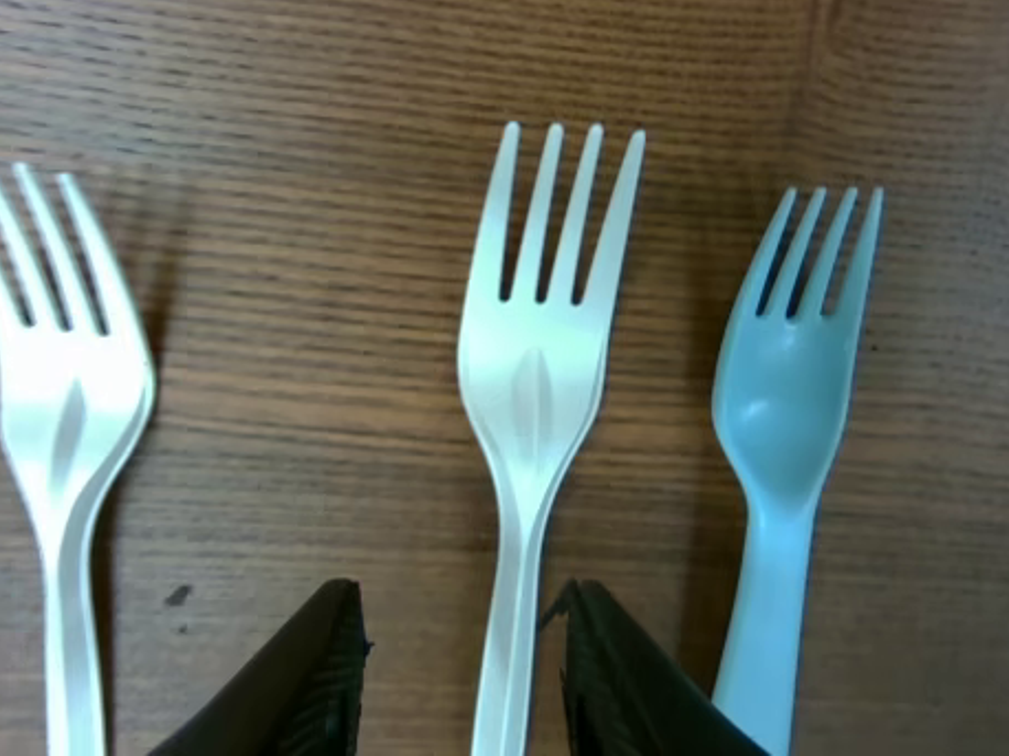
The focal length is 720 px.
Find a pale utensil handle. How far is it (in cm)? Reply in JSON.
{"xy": [756, 686], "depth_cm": 14.0}
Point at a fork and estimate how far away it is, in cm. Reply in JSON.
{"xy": [69, 358], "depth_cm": 12.4}
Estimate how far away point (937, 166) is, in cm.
12.6
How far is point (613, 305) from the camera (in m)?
0.126
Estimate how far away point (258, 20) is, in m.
0.115
